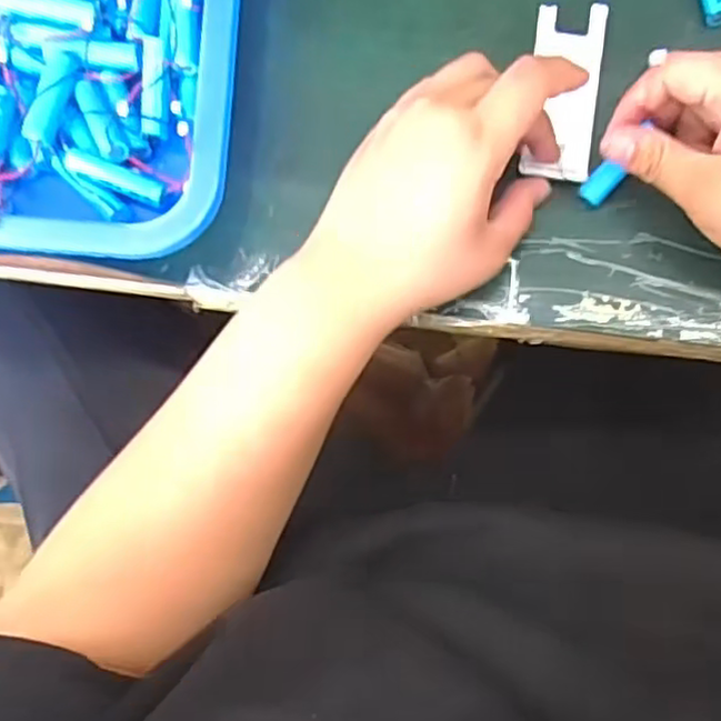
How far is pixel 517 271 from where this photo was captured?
0.40 m

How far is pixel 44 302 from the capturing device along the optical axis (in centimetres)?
52.9

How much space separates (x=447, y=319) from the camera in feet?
1.32

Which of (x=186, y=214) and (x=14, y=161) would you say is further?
(x=14, y=161)

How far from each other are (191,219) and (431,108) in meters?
0.14

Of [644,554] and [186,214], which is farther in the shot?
[186,214]

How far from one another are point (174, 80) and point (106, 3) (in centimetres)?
5.7

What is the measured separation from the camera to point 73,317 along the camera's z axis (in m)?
0.53

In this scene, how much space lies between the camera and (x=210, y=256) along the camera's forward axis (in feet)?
1.42

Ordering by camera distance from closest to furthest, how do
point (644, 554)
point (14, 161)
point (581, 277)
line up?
point (644, 554) → point (581, 277) → point (14, 161)

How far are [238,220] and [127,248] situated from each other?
0.204 feet

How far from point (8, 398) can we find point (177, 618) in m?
0.28

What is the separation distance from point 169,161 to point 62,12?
93mm

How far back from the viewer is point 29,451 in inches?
21.59

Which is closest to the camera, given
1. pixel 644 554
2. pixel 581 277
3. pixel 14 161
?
pixel 644 554

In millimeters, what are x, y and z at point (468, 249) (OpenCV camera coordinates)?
(56, -52, 349)

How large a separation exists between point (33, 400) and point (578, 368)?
1.395 ft

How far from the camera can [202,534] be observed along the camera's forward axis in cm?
34.6

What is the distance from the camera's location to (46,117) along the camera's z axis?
1.431 ft

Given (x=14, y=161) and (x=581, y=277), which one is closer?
(x=581, y=277)

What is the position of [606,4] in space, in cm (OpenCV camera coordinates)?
(14.6, -20.1, 41.6)

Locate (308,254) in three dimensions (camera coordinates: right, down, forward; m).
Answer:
(-0.021, -0.048, 0.362)

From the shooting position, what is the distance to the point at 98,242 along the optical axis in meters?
0.41
